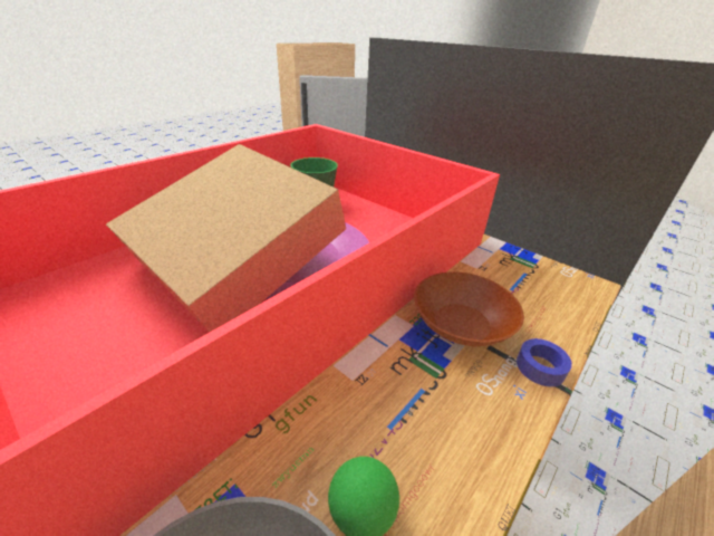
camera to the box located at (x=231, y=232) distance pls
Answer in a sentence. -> The box located at (x=231, y=232) appears at a camera distance of 413 millimetres.
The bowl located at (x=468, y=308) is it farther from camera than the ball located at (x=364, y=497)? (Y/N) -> Y.
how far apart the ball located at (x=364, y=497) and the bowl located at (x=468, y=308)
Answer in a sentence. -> The distance from the ball located at (x=364, y=497) to the bowl located at (x=468, y=308) is 281 millimetres.
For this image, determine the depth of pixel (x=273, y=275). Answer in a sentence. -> Pixel (x=273, y=275) sits 421 millimetres from the camera.
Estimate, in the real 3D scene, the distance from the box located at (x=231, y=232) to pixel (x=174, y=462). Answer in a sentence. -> The 3D distance between the box located at (x=231, y=232) and pixel (x=174, y=462) comes to 237 millimetres.
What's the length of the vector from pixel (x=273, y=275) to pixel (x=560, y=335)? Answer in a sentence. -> The Euclidean distance from pixel (x=273, y=275) to pixel (x=560, y=335) measures 349 millimetres.
